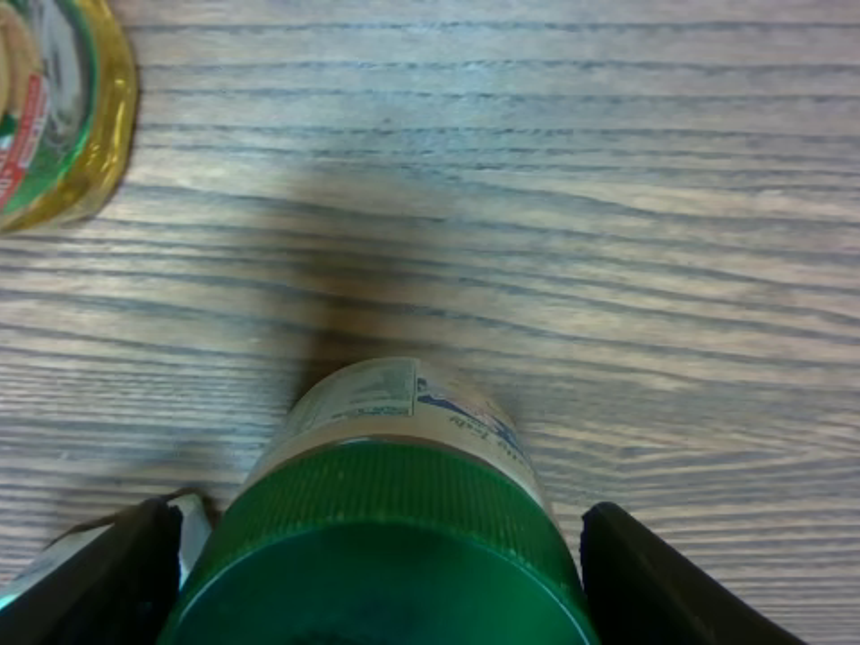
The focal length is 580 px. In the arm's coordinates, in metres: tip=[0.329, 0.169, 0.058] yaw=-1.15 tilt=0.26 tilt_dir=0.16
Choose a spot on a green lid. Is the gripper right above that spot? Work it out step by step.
Green lid: pixel (384, 547)
Spot straight below the gripper: (395, 533)
Gap right in the picture ≈ -0.004 m
Gap up in the picture ≈ 0.011 m (as if seen from straight overhead; perspective puts the point's pixel below the landing spot)
Picture right, in the arm's axes = (cos(yaw), sin(yaw)) = (cos(-1.15), sin(-1.15)) = (0.408, -0.913)
Picture up, in the arm's axes = (-sin(yaw), cos(yaw)) = (0.913, 0.408)
Move = gap right × picture right + gap up × picture up = -0.004 × (0.408, -0.913) + 0.011 × (0.913, 0.408) = (0.008, 0.008) m
New position = tip + move = (0.329, 0.169) + (0.008, 0.008) = (0.337, 0.177) m
Distance to move = √(0.008² + 0.008²) = 0.011 m
Lined up (within 0.02 m)? 0.011 < 0.02, so yes
